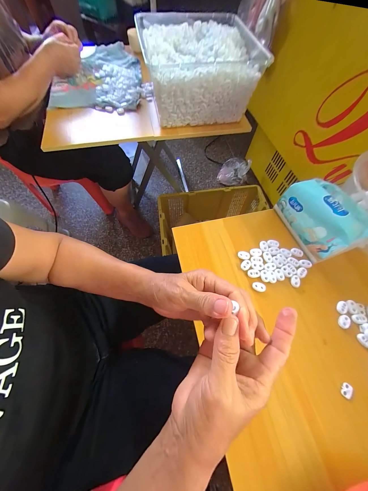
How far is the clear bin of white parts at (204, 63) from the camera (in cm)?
50.1
